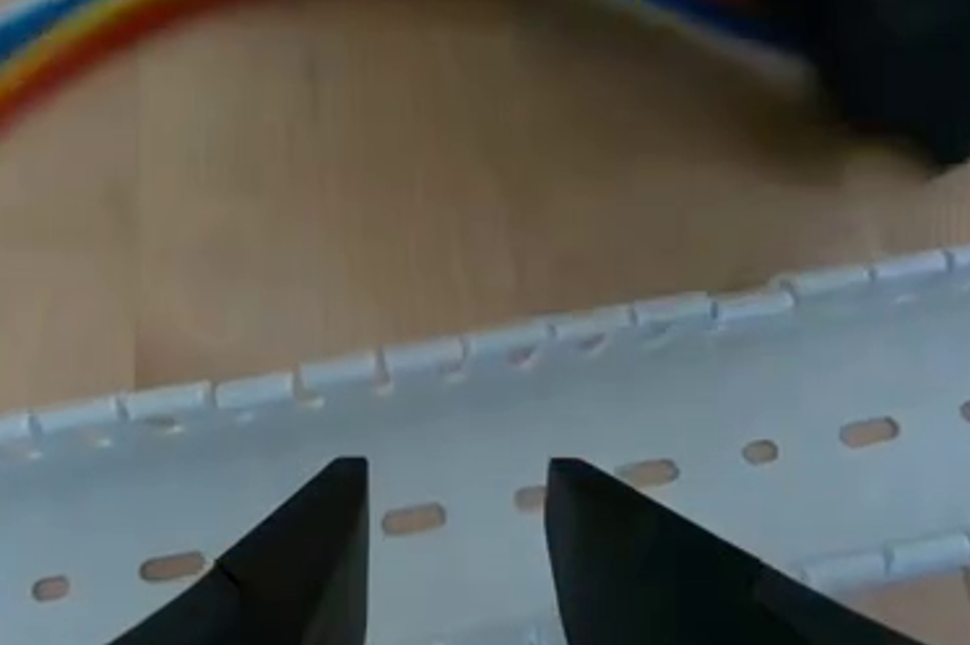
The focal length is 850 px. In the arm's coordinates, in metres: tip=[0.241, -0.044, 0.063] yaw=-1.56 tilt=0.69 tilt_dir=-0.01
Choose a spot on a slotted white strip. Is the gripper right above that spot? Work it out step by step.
Slotted white strip: at (700, 404)
Where the gripper would land: (437, 550)
Gap right in the picture ≈ 0.056 m
Gap up in the picture ≈ 0.030 m
Picture right, in the arm's axes = (cos(yaw), sin(yaw)) = (cos(-1.56), sin(-1.56)) = (0.011, -1.000)
Picture up, in the arm's axes = (-sin(yaw), cos(yaw)) = (1.000, 0.011)
Move = gap right × picture right + gap up × picture up = 0.056 × (0.011, -1.000) + 0.030 × (1.000, 0.011) = (0.031, -0.056) m
Goal = tip + move = (0.241, -0.044) + (0.031, -0.056) = (0.272, -0.100) m
Length of the move = √(0.031² + (-0.056)²) = 0.064 m
Lined up (within 0.02 m)? 0.064 ≥ 0.02, so no
